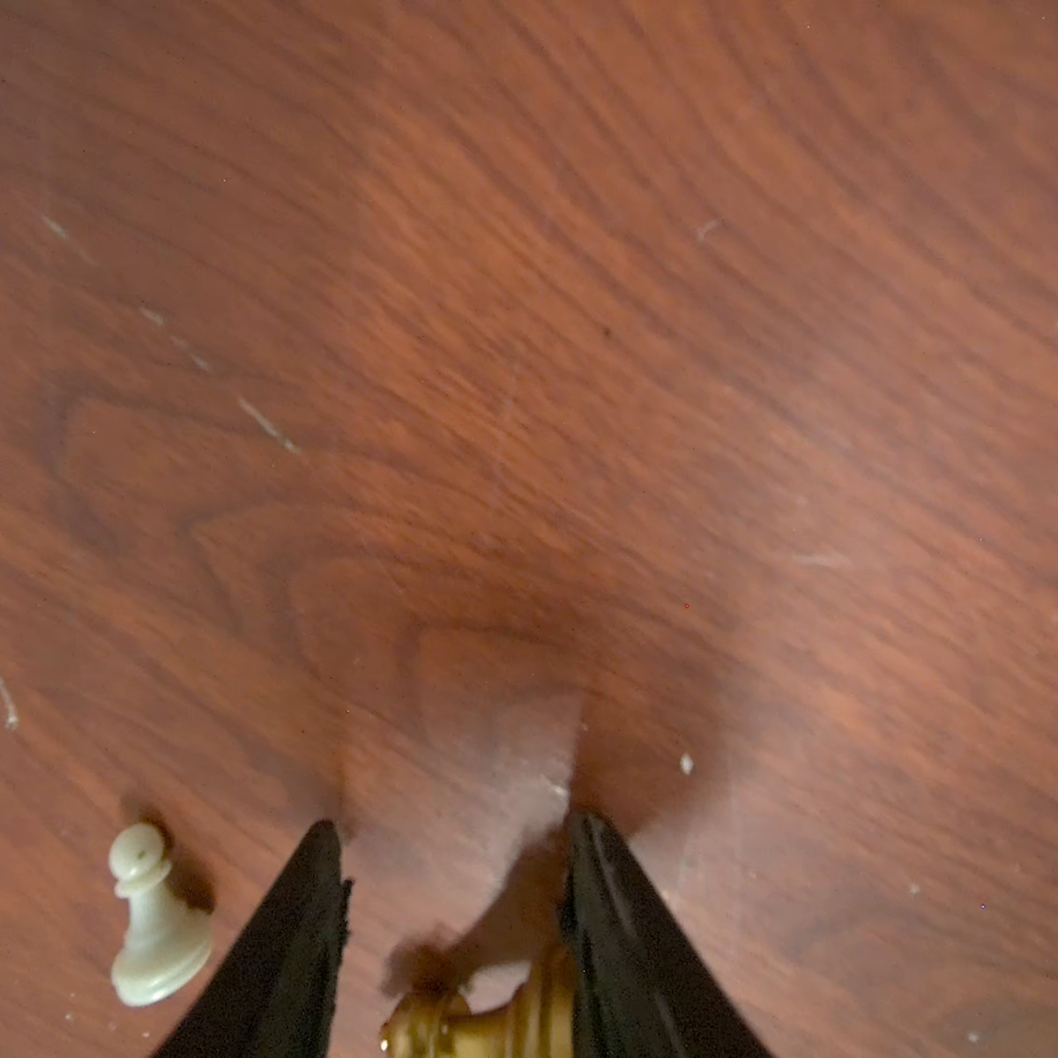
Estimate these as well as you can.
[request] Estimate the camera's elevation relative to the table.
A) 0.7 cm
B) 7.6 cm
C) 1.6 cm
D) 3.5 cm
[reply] B)
